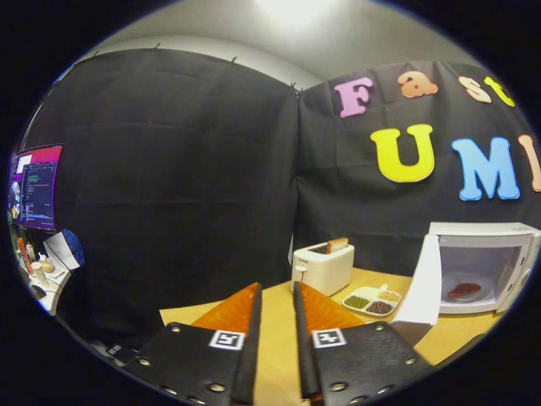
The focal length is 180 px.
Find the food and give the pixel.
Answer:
(464, 290)

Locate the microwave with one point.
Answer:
(483, 265)

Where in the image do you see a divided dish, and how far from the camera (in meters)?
[374,300], 0.380 meters

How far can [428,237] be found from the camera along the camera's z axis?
0.262 m

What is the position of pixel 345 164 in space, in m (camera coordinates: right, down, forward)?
(0.374, -0.227, 0.862)

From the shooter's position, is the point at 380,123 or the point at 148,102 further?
the point at 380,123

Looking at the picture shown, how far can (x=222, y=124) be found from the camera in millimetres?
790

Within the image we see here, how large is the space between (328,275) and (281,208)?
22.09 inches

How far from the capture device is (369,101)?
30.26 inches

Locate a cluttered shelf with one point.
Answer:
[47,276]

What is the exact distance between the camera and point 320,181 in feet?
3.119

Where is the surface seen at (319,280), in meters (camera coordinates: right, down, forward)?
(0.127, 0.231, 0.429)

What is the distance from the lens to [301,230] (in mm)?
998

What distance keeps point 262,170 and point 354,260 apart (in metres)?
0.674

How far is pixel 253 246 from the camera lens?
0.864 m

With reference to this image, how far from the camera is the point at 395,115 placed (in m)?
0.659

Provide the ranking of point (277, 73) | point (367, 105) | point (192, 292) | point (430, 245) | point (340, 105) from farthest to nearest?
point (277, 73) > point (340, 105) > point (367, 105) > point (192, 292) > point (430, 245)

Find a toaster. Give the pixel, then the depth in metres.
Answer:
(323, 266), 0.430 metres

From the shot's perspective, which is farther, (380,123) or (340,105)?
(340,105)

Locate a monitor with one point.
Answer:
[35,189]

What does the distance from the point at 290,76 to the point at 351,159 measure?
6.149 feet

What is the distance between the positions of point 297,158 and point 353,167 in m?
0.339

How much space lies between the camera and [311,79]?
202.0 centimetres
